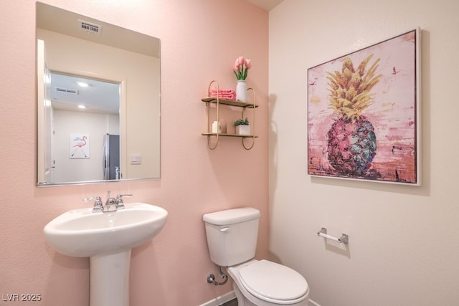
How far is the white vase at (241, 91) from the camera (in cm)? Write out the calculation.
Edges: (241, 80), (241, 101)
True span ~ 17.0 cm
Apparent span = 101 - 80 = 21 px
Focal length ~ 220 px
Depth = focal length * true span / apparent span = 220 * 17.0 / 21 = 178.1 cm
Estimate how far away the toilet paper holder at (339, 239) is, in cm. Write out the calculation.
Edges: (317, 232), (348, 241)
True span ~ 21.7 cm
Apparent span = sqrt((348 - 317)**2 + (241 - 232)**2) = 32 px
Depth = focal length * true span / apparent span = 220 * 21.7 / 32 = 149.2 cm
